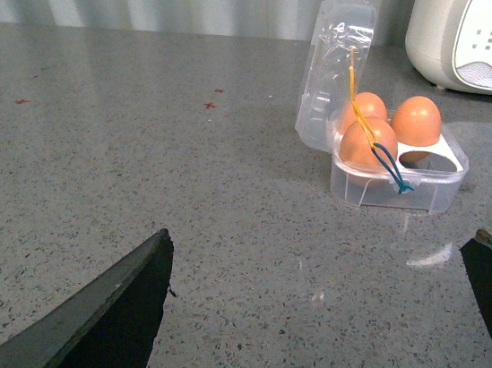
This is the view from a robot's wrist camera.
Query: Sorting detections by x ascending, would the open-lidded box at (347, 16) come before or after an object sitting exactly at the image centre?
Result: after
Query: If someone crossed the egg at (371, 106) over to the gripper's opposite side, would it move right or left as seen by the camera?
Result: left
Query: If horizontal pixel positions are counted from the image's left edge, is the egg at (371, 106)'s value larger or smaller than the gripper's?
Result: larger
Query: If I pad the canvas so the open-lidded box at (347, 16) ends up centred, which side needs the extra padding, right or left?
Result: right
